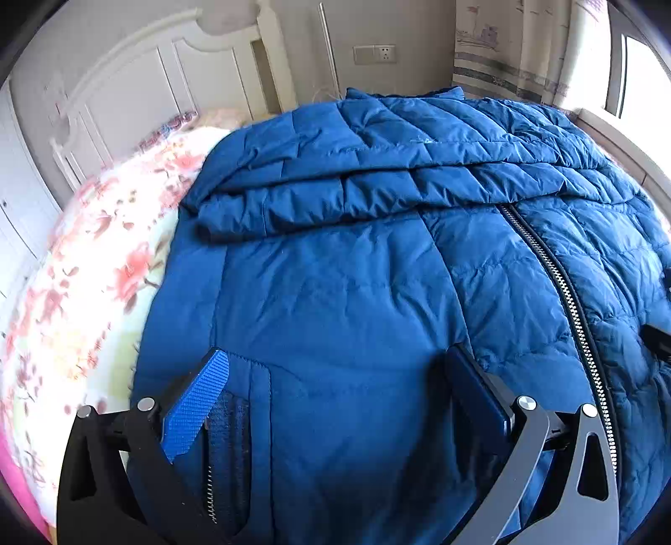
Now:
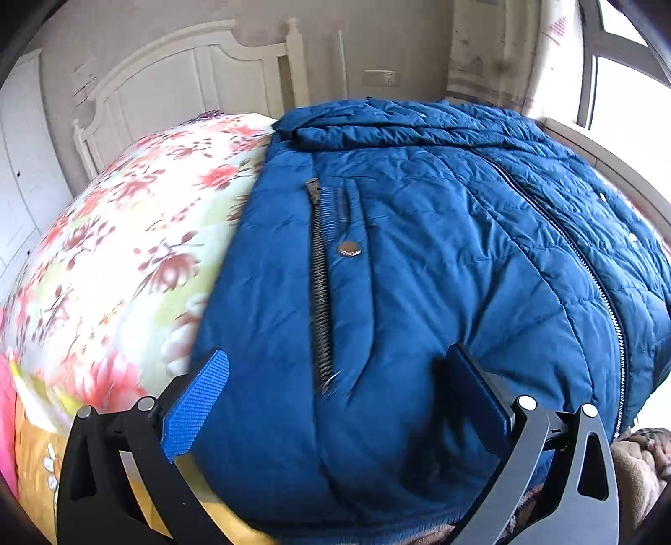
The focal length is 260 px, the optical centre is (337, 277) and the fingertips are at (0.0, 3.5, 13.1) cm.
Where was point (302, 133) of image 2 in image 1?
[205, 216]
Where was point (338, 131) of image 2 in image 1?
[261, 206]
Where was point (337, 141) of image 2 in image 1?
[261, 226]
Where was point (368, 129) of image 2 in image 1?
[319, 191]
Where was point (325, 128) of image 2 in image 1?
[243, 199]
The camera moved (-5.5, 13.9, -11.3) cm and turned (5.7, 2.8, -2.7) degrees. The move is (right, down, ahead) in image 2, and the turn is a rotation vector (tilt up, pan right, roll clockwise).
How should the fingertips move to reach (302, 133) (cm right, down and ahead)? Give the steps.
Match in image 1: (205, 216)
Lens distortion: noticeable, but triangulation still works here
Corrected for the turn = (205, 216) rotated by (-5.7, -2.8, 2.7) degrees = (194, 235)
Disparity in x = 194 - 302 = -108 px
Pixels from centre = 194 - 337 = -143 px
Depth = (focal length × move right - pixels from centre × move ahead) / disparity = (260 × (-5.5) - (-143) × (-11.3)) / (-108) = (-1430 - 1615.9) / (-108) = -3045.9 / (-108) = 28.2 cm
Right of the camera ≈ -4.3 cm
Down from the camera ≈ -17.8 cm
Offset = (right, down, depth) - fingertips = (-4.3, -17.8, 28.2) - (0.0, 3.5, 13.1) = (-4.3, -21.3, 15.1) cm
Between the fingers? no
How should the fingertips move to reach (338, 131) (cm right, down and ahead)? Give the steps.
Match in image 1: (261, 206)
Lens distortion: too large to triangulate
Depth by eye ≈ 27.0 cm
Right of the camera ≈ 0.2 cm
Down from the camera ≈ -17.2 cm
Offset = (right, down, depth) - fingertips = (0.2, -17.2, 27.0) - (0.0, 3.5, 13.1) = (0.2, -20.7, 13.9) cm
Between the fingers? no
